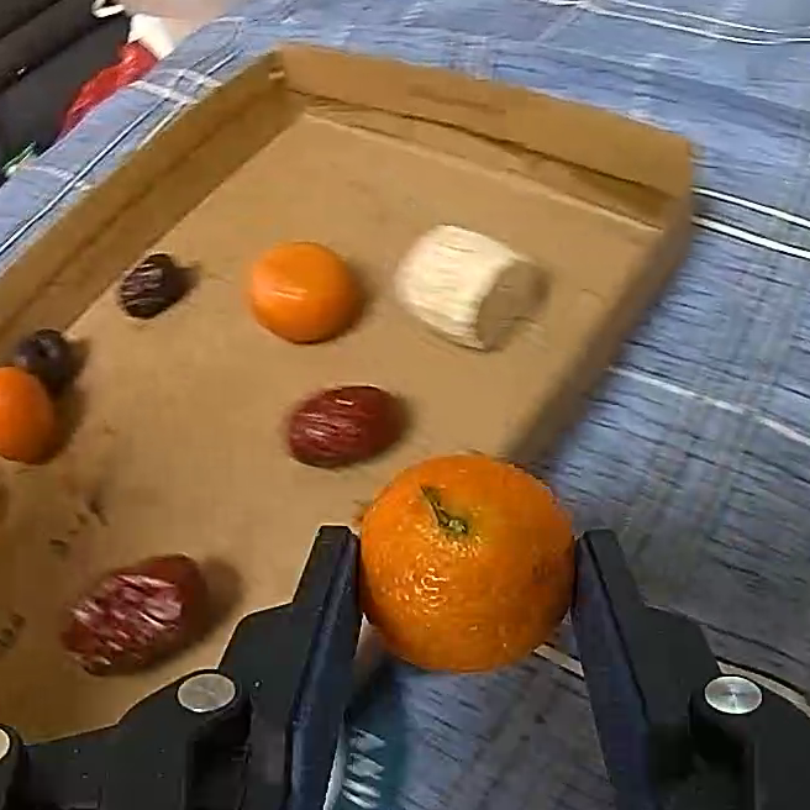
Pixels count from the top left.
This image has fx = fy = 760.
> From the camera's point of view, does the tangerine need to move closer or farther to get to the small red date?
Farther.
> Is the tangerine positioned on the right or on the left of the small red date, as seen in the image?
Right.
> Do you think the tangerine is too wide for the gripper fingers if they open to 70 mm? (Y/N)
N.
